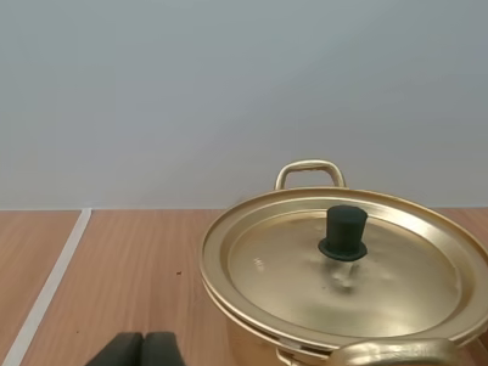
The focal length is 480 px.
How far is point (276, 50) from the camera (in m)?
0.41
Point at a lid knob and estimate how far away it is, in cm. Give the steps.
Location: (346, 220)
Edge pixels: (339, 260), (354, 206)
Size in pixels = sqrt((354 - 339)^2 + (260 - 206)^2) = 56 px
Actual size: about 3.2 cm
Distance from the camera = focal length * actual size / size in pixels = 480 * 3.2 / 56 = 27.4 cm
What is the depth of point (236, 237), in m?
0.31
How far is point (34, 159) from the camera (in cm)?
47.7
